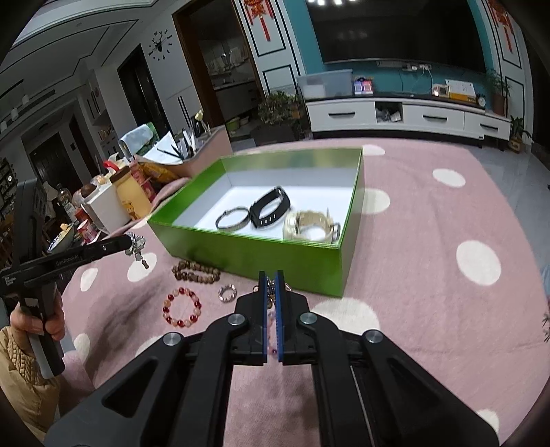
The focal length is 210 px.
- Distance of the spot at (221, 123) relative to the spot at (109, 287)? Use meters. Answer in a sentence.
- The spot at (109, 287) and the spot at (221, 123) sit about 2.9 m from each other.
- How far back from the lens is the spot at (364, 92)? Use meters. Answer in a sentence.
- The range from the camera to the spot at (364, 92) is 1.4 m.
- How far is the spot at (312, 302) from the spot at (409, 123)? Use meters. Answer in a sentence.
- The segment joining the spot at (312, 302) and the spot at (409, 123) has a length of 1.8 m.
